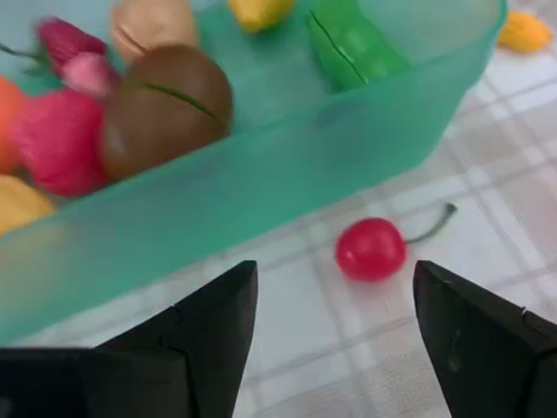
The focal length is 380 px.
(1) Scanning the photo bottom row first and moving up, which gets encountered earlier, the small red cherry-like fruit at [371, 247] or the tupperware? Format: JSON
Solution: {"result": "the small red cherry-like fruit"}
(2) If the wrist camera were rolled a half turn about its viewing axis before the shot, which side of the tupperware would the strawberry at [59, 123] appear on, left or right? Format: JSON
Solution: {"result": "right"}
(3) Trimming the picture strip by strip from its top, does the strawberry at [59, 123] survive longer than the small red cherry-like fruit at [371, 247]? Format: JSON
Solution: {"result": "no"}
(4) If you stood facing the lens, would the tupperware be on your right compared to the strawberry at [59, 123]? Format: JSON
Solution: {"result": "no"}
